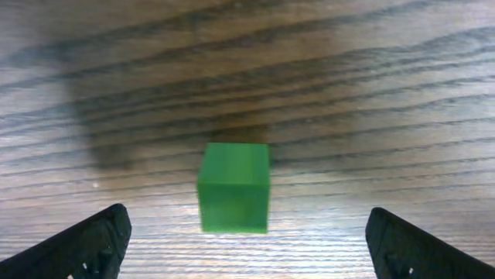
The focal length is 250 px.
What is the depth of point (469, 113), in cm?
9.9
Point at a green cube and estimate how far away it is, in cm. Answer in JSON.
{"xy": [234, 187], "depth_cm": 8.8}
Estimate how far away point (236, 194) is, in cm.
8.9
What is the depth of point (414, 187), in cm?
11.9
